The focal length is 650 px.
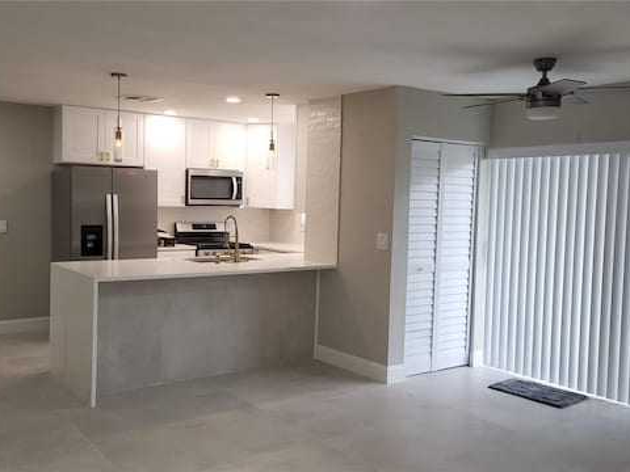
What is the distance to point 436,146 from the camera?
551 centimetres

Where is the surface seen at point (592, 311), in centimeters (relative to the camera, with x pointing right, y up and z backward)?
(210, -57, -509)

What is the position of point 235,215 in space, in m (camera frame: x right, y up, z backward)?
(-1.02, 0.26, -8.37)

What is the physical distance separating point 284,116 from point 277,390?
3.20 metres

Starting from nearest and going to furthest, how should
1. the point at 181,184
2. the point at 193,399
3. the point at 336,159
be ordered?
the point at 193,399 → the point at 336,159 → the point at 181,184

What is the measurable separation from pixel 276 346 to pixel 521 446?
2313 mm

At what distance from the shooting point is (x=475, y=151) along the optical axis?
228 inches

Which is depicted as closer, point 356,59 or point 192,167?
point 356,59

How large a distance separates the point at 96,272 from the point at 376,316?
2.23m

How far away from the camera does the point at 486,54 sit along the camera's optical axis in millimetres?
3960

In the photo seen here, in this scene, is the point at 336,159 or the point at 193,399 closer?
the point at 193,399

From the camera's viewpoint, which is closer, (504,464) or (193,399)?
(504,464)

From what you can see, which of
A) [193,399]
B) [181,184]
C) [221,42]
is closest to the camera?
[221,42]

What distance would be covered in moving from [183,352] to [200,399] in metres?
0.56

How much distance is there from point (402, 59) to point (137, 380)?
2988 millimetres

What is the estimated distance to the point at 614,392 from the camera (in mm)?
4988

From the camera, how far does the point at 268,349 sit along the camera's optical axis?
18.5ft

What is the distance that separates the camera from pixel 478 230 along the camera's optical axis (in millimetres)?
5868

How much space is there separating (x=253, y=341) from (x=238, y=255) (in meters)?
0.76

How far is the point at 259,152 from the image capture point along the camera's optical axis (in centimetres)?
777

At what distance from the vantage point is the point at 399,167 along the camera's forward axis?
17.0ft

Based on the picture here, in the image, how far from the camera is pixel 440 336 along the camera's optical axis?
5.72 meters

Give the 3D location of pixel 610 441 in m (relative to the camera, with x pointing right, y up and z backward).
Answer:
(1.85, -1.29, -4.20)
